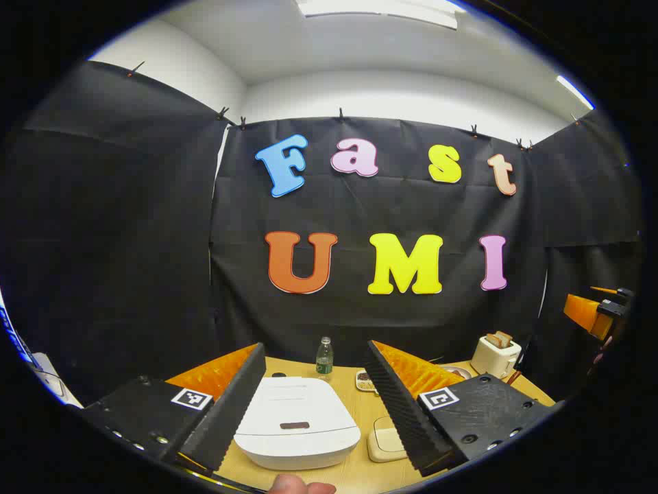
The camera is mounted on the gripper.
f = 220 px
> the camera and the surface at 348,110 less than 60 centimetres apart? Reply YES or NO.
NO
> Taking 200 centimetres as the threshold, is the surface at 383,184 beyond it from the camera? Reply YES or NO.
NO
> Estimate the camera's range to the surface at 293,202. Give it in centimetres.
The depth is 95.1 centimetres.
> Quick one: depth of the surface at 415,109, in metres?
1.074 metres, roughly.
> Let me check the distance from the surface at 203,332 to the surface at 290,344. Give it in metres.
0.409 metres
